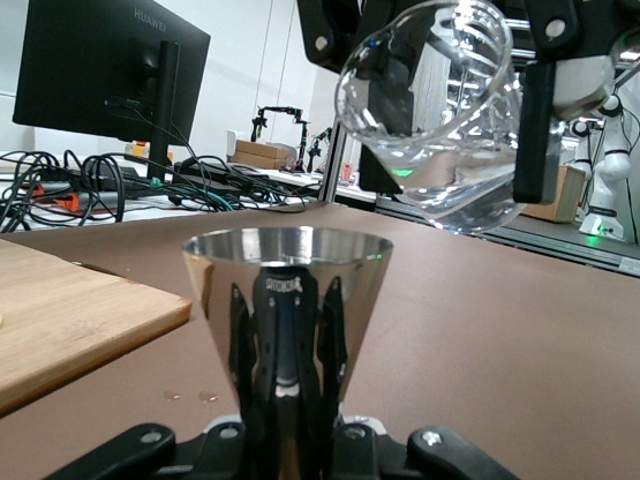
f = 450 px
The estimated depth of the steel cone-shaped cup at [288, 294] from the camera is 8.4cm.
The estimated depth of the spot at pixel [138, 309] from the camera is 36.1cm.
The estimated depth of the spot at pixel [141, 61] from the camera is 100.8cm.
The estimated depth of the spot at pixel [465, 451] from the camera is 10.8cm.
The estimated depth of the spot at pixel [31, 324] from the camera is 30.4cm.
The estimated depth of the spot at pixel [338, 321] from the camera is 9.0cm.
